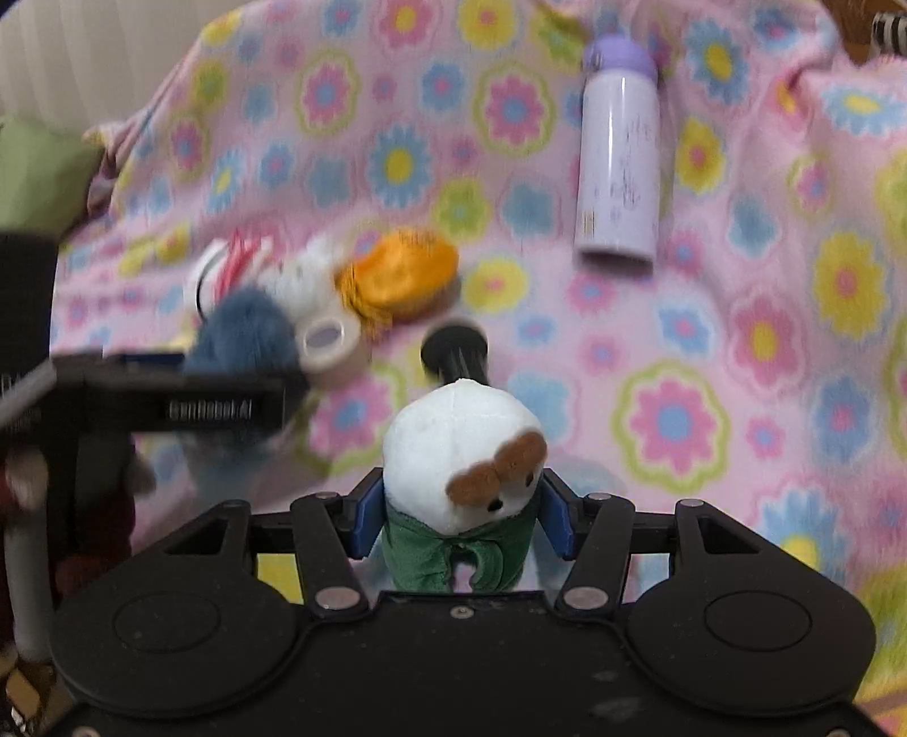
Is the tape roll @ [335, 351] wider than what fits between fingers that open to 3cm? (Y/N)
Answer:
Y.
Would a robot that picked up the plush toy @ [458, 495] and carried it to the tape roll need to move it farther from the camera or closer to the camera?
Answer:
Farther.
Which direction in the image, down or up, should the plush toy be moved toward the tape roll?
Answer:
Up.
